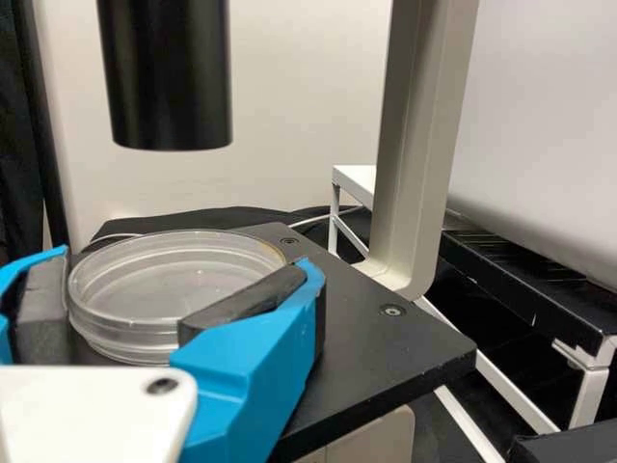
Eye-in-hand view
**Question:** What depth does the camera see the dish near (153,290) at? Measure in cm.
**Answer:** 18.2

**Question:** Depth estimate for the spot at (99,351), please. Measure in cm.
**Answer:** 16.4

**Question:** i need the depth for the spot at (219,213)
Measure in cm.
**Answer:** 89.3

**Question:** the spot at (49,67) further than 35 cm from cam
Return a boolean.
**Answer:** true

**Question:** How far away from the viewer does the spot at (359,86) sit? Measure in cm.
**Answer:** 88.3

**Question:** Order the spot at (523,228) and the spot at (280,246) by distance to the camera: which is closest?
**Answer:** spot at (280,246)

